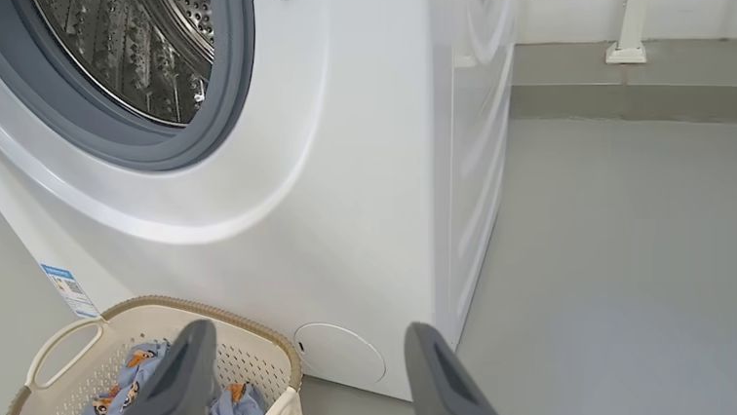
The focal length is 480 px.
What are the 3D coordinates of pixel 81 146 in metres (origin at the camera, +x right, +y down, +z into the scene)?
(-0.296, -0.065, 0.475)

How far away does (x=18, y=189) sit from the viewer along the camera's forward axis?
53.7 centimetres

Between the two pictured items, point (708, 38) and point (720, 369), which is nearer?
point (720, 369)

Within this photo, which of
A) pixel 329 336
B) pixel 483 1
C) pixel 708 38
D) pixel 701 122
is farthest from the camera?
pixel 708 38

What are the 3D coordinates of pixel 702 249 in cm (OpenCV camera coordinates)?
(43.9, 5.8, 70.4)

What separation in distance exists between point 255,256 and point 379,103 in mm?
207

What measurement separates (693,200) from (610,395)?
0.40m

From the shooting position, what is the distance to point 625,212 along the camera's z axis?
0.79 metres

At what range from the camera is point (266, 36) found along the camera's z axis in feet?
1.13

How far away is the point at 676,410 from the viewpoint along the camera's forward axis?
513 mm

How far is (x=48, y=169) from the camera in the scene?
511mm

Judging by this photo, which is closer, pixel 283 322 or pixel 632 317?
pixel 283 322

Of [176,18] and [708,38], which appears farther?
[708,38]

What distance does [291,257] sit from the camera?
443 millimetres

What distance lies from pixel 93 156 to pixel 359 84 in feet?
1.06

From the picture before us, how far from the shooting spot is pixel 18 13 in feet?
1.51

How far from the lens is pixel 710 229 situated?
73.5 centimetres

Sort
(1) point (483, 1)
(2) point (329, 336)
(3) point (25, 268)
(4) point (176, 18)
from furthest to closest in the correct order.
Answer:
(3) point (25, 268), (4) point (176, 18), (2) point (329, 336), (1) point (483, 1)

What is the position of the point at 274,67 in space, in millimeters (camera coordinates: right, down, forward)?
(-68, -101, 356)

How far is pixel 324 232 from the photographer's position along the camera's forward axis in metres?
0.41

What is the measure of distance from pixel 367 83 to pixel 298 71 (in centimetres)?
5.7

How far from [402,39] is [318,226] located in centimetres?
16.8

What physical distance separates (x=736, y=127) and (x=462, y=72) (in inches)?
31.77
